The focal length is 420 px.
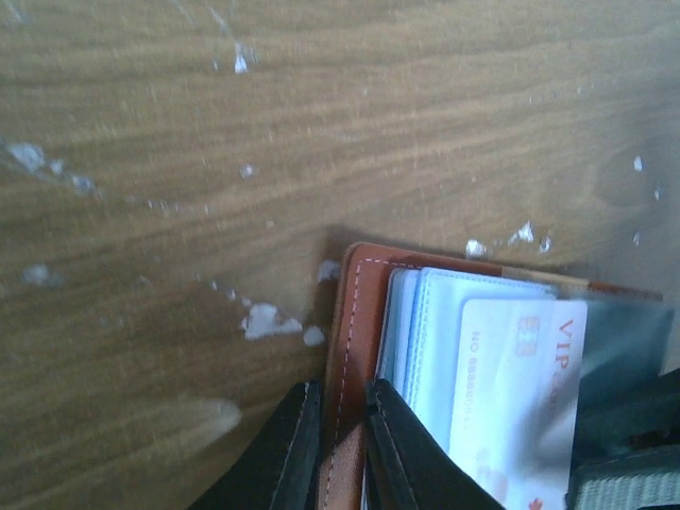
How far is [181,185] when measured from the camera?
80 millimetres

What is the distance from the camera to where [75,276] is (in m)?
0.072

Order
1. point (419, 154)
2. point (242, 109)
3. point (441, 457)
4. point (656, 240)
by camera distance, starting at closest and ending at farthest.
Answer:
point (441, 457), point (242, 109), point (419, 154), point (656, 240)

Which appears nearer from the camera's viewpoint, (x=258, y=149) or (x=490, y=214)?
(x=258, y=149)

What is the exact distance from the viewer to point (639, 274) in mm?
181

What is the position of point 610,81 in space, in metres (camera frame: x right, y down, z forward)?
(0.105, -0.069, 0.158)

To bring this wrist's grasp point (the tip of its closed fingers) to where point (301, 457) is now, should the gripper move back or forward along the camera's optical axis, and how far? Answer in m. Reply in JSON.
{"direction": "back", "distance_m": 0.021}

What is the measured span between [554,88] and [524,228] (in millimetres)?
50

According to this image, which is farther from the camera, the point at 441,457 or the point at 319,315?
the point at 319,315

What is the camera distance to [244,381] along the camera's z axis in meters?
0.090

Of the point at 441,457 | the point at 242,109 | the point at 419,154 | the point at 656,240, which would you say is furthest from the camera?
the point at 656,240

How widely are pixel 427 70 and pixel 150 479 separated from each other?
0.115 m

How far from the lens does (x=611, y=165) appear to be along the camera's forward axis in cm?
16.2

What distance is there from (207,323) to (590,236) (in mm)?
145

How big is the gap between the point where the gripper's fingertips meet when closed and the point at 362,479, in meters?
0.021

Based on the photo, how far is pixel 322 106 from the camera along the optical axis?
95mm

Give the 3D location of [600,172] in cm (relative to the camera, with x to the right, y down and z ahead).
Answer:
(10.1, -3.3, 15.9)

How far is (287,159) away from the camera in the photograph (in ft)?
0.300

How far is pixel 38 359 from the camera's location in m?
0.070

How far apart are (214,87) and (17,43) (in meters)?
0.031

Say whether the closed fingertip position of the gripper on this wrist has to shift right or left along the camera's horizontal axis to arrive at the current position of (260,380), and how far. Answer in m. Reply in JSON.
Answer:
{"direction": "left", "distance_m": 0.018}

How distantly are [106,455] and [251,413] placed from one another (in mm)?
28

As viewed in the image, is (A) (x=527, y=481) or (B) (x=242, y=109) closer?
(B) (x=242, y=109)

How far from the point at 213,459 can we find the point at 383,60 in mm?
100

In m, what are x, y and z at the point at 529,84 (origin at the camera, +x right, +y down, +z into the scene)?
(0.062, -0.056, 0.133)

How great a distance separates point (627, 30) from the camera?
162 mm

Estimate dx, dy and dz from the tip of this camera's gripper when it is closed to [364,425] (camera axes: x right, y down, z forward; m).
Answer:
(0.006, 0.006, 0.004)
